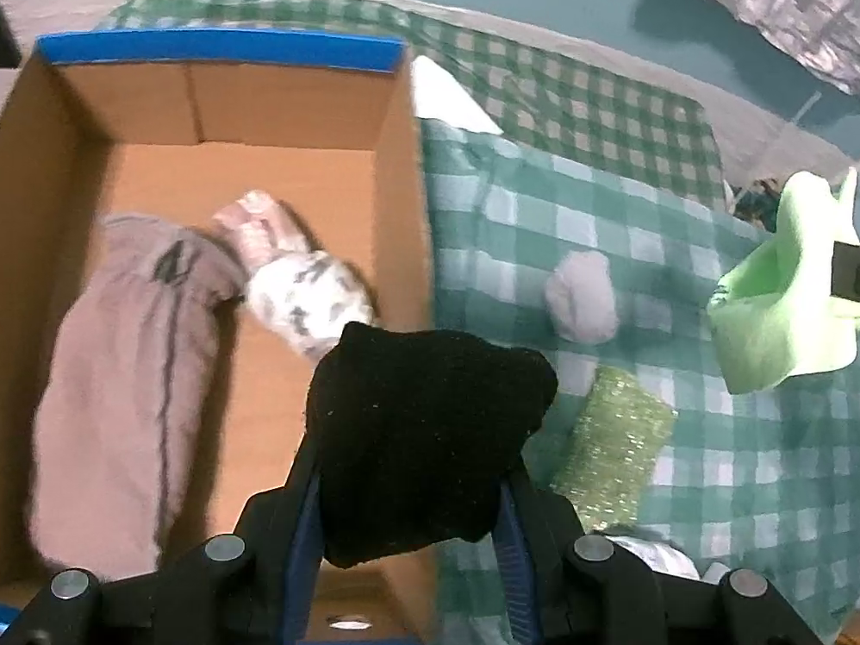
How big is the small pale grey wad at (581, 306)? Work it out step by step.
Real span ≈ 6.5 cm
Edge pixels: (571, 252), (589, 345)
Apparent span = √((589 − 571)² + (345 − 252)²) = 95 px
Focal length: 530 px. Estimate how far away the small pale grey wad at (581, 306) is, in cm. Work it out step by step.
Depth = focal length × real span ÷ apparent span = 530 × 6.5 ÷ 95 = 36.3 cm
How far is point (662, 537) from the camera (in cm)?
33.2
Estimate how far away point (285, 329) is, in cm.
28.0
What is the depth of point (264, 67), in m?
0.28
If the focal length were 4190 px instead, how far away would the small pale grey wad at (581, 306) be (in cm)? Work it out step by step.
Depth = focal length × real span ÷ apparent span = 4190 × 6.5 ÷ 95 = 286.7 cm
